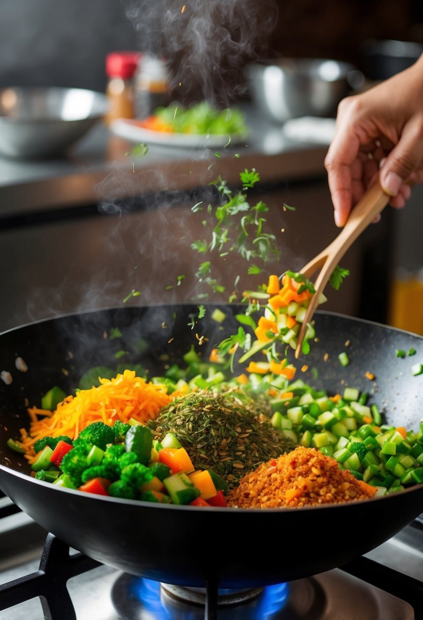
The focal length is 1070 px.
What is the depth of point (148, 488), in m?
0.94
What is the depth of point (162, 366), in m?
1.16
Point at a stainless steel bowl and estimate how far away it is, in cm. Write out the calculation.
Position in the image: (300, 86)
Opposite edges: (250, 89), (363, 82)
Size in the image = √((363 - 250)² + (89 - 82)²) = 113 px
Actual size ≈ 19.3 cm
Distance = focal length × actual size / size in the image = 1070 × 19.3 / 113 = 182.8 cm
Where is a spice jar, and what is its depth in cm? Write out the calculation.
Position in the image: (121, 83)
Opposite edges: (118, 118), (123, 51)
Size in the image = √((123 - 118)² + (118 - 51)²) = 67 px
Actual size ≈ 11.0 cm
Distance = focal length × actual size / size in the image = 1070 × 11.0 / 67 = 175.7 cm
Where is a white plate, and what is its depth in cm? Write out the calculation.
Position in the image: (170, 137)
Opposite edges: (109, 128), (244, 140)
Size in the image = √((244 - 109)² + (140 - 128)²) = 136 px
Actual size ≈ 20.5 cm
Distance = focal length × actual size / size in the image = 1070 × 20.5 / 136 = 161.3 cm
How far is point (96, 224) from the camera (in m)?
1.48
